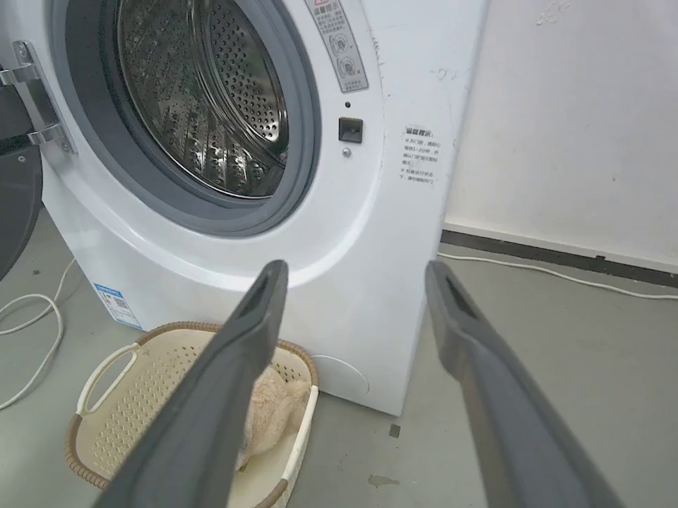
**Point (366, 458) and point (644, 137): which is further from the camera? Format: JSON**
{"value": "point (644, 137)"}

**Which of point (116, 22) and point (566, 377) is at the front, depth-wise? Format: JSON**
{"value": "point (116, 22)"}

**Tell me how far into the scene point (413, 480) sits, measured from the camera. Give it in cm. Format: JSON**
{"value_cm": 51.6}

**Quick one: depth of point (567, 287) in cm? Format: JSON**
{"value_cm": 81.3}

**i need the depth for point (140, 143)
Give it in cm. Format: JSON**
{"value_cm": 50.6}

**What distance is there between point (566, 377) and point (413, 480) in cm? Format: JSON**
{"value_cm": 35.9}

